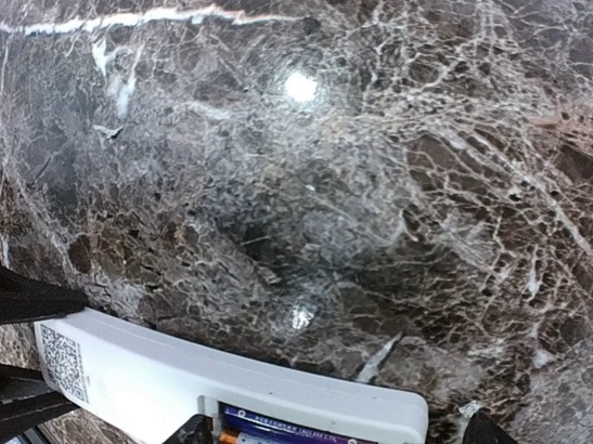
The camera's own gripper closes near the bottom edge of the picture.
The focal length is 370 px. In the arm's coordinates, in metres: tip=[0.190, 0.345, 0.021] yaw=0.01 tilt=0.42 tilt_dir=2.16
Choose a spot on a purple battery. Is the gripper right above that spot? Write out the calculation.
Purple battery: at (323, 442)
Where the gripper would land: (338, 436)
Error right in the image ≈ -0.002 m
Error up in the image ≈ 0.003 m
Image right, in the arm's axes = (cos(yaw), sin(yaw)) = (cos(0.01), sin(0.01)) = (1.000, 0.010)
Image up, in the arm's axes = (-sin(yaw), cos(yaw)) = (-0.010, 1.000)
Move = error right * image right + error up * image up = -0.002 * (1.000, 0.010) + 0.003 * (-0.010, 1.000) = (-0.002, 0.003) m
Goal = tip + move = (0.190, 0.345) + (-0.002, 0.003) = (0.188, 0.348) m
Distance to move = sqrt((-0.002)^2 + 0.003^2) = 0.004 m
Lined up (within 0.02 m)? 0.004 < 0.02, so yes
